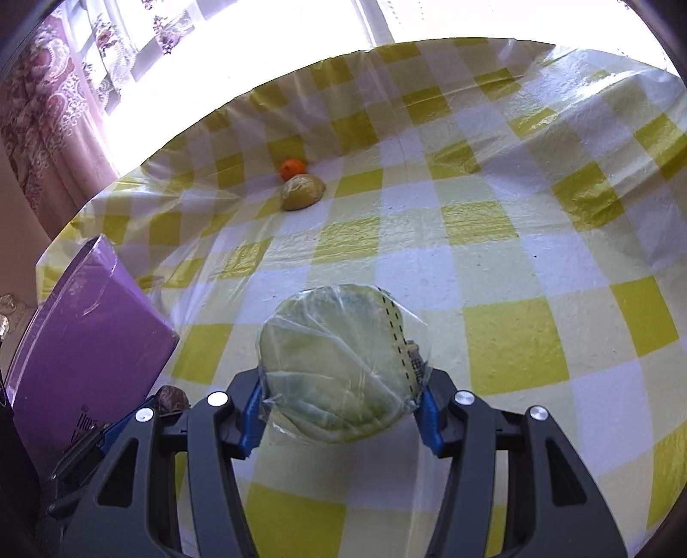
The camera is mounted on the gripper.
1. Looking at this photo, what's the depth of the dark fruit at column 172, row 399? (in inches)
4 in.
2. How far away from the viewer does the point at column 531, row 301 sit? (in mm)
130 mm.
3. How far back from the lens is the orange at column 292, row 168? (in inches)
14 in.
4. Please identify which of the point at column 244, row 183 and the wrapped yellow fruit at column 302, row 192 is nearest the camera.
The wrapped yellow fruit at column 302, row 192.
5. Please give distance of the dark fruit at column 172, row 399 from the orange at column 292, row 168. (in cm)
33 cm.
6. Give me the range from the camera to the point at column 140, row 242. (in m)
0.35 m.
